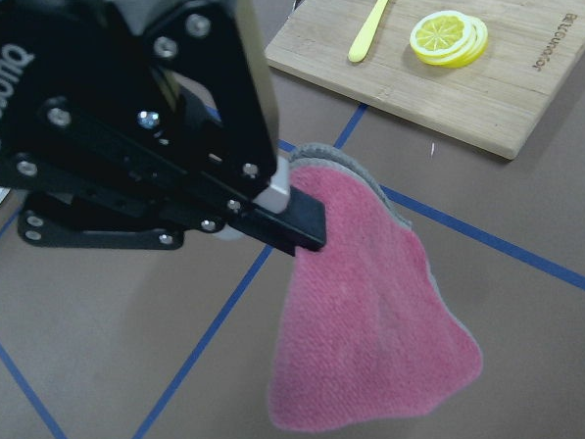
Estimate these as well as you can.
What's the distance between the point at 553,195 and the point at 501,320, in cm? 11.7 cm.
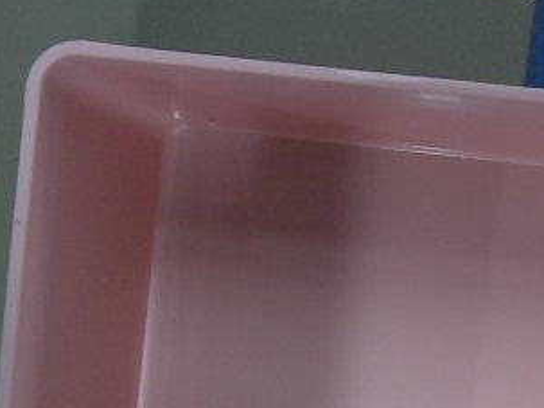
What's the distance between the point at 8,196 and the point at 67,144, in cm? 10.5 cm.
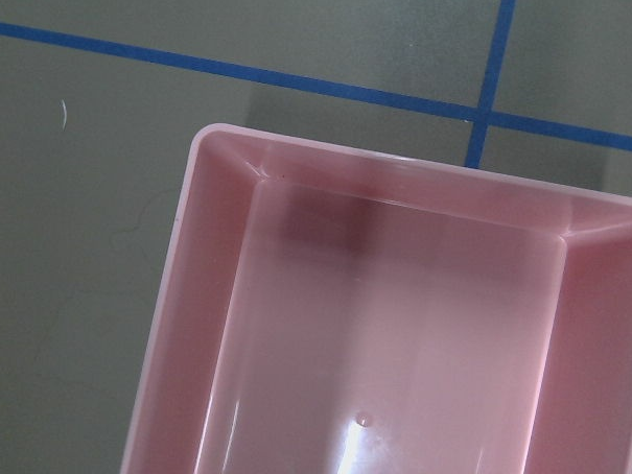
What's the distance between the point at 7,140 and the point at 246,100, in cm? 19.4 cm.
